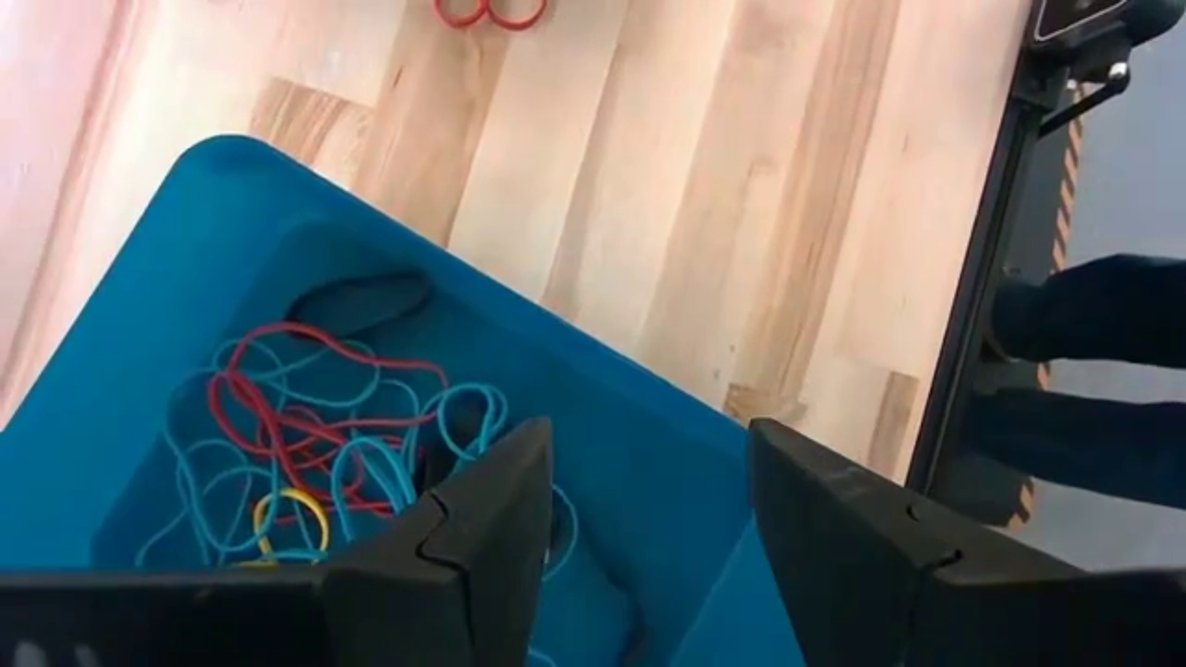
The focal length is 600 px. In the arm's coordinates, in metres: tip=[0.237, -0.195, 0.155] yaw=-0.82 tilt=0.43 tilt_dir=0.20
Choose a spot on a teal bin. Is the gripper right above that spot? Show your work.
Teal bin: at (660, 599)
Where the gripper would land: (542, 391)
Gap right in the image ≈ 0.051 m
Gap up in the image ≈ -0.092 m
Image right, in the arm's axes = (cos(yaw), sin(yaw)) = (cos(-0.82), sin(-0.82)) = (0.682, -0.731)
Image up, in the arm's axes = (-sin(yaw), cos(yaw)) = (0.731, 0.682)
Move = gap right × image right + gap up × image up = 0.051 × (0.682, -0.731) + (-0.092) × (0.731, 0.682) = (-0.032, -0.100) m
Target = tip + move = (0.237, -0.195) + (-0.032, -0.100) = (0.205, -0.295) m
Length of the move = √((-0.032)² + (-0.100)²) = 0.105 m
Lined up (within 0.02 m)? 0.105 ≥ 0.02, so no
